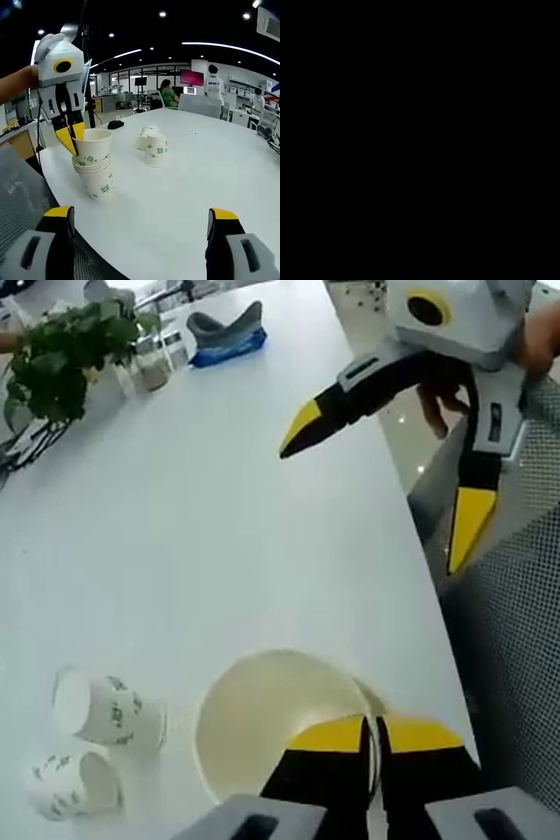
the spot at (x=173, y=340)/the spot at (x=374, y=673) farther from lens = spot at (x=173, y=340)
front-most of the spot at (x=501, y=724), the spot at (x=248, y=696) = spot at (x=248, y=696)
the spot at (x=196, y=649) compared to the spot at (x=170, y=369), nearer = spot at (x=196, y=649)
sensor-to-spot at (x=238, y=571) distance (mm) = 317
